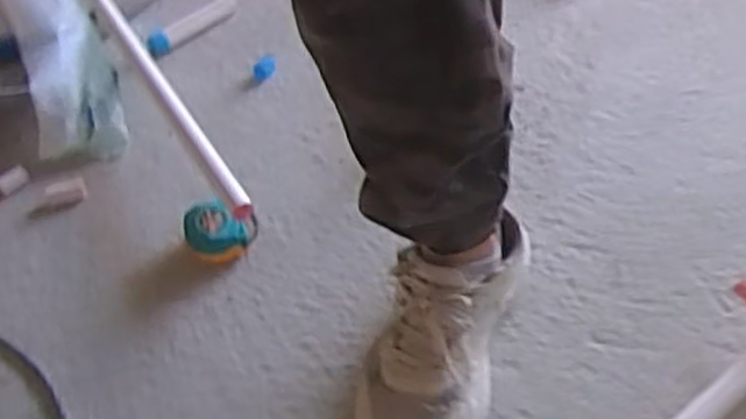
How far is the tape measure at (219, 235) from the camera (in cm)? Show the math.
Endpoints: (182, 231), (256, 231)
True size ≈ 7.8 cm
Size in pixels = 256 − 182 = 74 px
Focal length ≈ 830 px
Depth = focal length × true size ÷ size in pixels = 830 × 7.8 ÷ 74 = 87.5 cm
